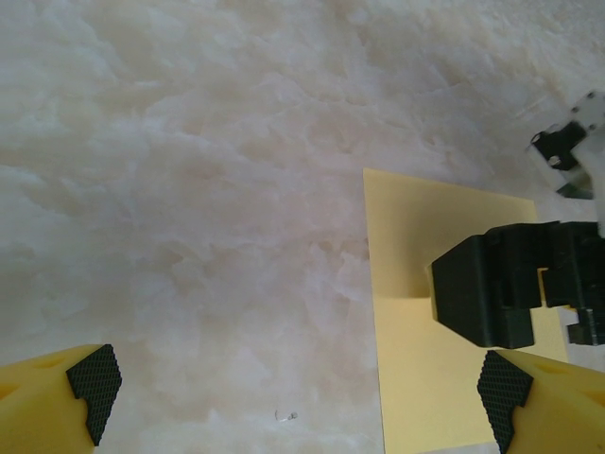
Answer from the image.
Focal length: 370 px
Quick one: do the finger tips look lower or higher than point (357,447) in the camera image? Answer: higher
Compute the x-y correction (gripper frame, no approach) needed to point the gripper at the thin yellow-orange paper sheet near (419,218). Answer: 91 millimetres right; 44 millimetres down
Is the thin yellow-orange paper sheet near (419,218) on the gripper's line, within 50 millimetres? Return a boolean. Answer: false
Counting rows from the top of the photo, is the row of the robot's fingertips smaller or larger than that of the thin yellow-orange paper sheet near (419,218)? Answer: larger
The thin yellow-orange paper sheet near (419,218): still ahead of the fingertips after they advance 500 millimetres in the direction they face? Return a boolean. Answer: false
